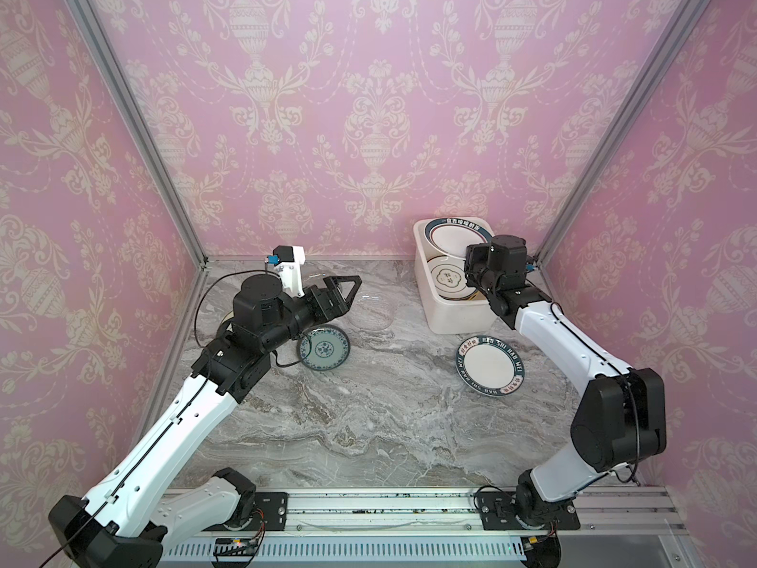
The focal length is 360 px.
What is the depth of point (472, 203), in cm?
110.4
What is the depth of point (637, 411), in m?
0.49
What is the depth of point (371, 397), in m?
0.92
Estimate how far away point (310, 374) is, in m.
0.96
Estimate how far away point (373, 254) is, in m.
1.27
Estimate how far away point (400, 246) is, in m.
1.24
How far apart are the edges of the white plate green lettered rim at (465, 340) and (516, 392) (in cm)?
18.1
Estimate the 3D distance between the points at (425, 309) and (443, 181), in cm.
38.6
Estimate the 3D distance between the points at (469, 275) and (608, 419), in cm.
41.3
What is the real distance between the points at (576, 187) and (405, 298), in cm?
59.4
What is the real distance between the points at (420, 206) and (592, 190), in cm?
48.5
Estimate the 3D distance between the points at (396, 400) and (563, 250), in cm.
75.6
